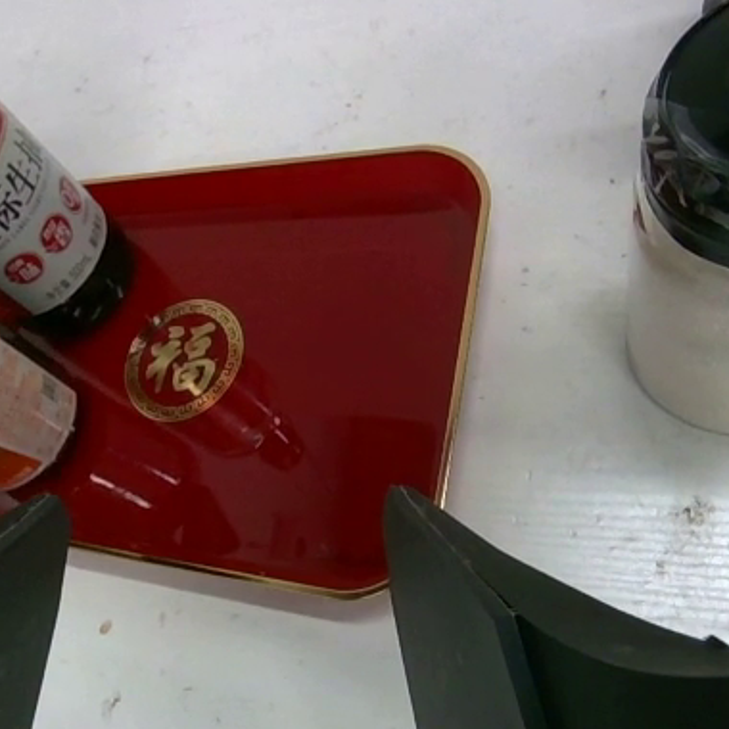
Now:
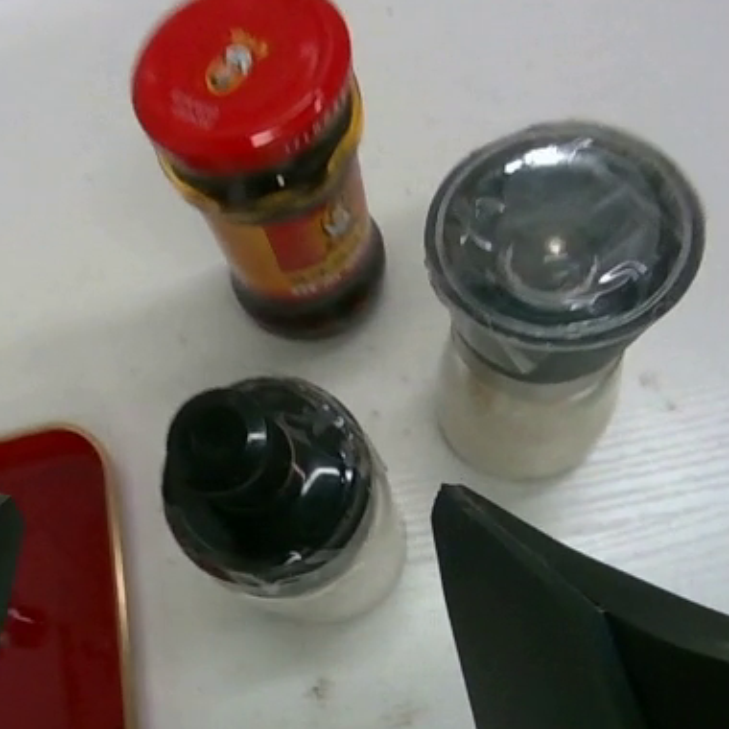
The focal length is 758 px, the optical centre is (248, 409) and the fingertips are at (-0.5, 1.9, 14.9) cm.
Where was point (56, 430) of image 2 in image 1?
[434, 152]
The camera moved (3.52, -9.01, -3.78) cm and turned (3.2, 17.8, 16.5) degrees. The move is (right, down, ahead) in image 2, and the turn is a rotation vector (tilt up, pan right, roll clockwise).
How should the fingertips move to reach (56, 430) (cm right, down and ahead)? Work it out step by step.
Same point in image 1: (434, 152)
Lens distortion: small
With the camera's turn undone = (434, 152) rotated by (-3.2, -17.8, -16.5) degrees = (125, 194)
Parallax in y = 194 − 430 = -236 px
Pixels from centre = 194 − 409 = -215 px
Depth = (focal length × move down − pixels from centre × move ahead) ÷ parallax = (758 × (-9.01) − (-215) × (-3.78)) ÷ (-236) = (-6829.58 − 812.7) ÷ (-236) = -7642.28 ÷ (-236) = 32.4 cm
Right of the camera = (x − centre x) × depth ÷ focal length = (56 − 248) × 32.4 ÷ 758 = -8.2 cm
Down from the camera = (y − centre y) × depth ÷ focal length = (430 − 409) × 32.4 ÷ 758 = 0.9 cm
Offset = (right, down, depth) − fingertips = (-8.2, 0.9, 32.4) − (-0.5, 1.9, 14.9) = (-7.7, -1.0, 17.5) cm
Between the fingers? no
